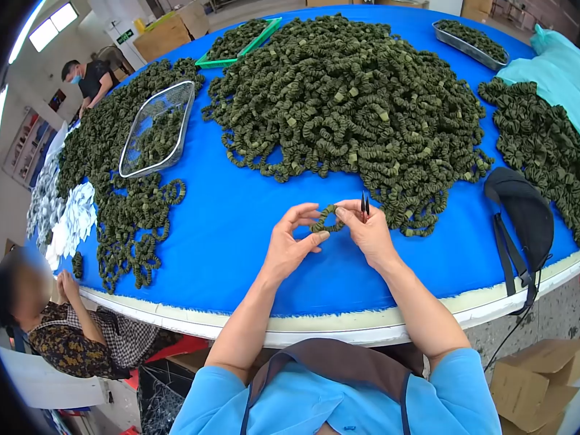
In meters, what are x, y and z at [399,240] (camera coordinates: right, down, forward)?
(0.210, 0.046, 0.393)

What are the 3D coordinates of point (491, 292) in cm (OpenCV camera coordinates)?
(40.2, 15.8, 29.3)

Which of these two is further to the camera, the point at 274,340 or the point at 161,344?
the point at 161,344

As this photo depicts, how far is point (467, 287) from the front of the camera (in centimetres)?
31.8

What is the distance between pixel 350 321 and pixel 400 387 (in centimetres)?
17.7

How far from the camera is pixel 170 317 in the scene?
1.450 ft

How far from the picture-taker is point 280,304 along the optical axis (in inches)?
15.79

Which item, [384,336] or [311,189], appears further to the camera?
[311,189]

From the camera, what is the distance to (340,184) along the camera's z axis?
1.502 ft

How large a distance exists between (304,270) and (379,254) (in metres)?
0.156

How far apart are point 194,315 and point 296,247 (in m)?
0.299

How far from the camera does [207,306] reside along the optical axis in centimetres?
43.7

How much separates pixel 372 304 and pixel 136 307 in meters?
0.594

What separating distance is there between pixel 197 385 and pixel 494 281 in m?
0.591

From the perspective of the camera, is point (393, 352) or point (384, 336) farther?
point (393, 352)

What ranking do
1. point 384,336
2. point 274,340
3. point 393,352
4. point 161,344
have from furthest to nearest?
point 161,344 > point 393,352 > point 274,340 > point 384,336

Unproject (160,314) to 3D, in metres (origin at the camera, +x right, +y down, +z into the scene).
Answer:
(-0.328, 0.241, 0.451)

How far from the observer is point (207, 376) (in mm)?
277

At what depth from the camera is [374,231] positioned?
32.0 centimetres

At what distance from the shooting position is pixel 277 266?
33.7 centimetres

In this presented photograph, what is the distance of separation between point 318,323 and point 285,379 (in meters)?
0.141

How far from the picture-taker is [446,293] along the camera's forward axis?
1.087 ft

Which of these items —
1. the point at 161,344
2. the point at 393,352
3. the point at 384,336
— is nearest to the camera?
the point at 384,336
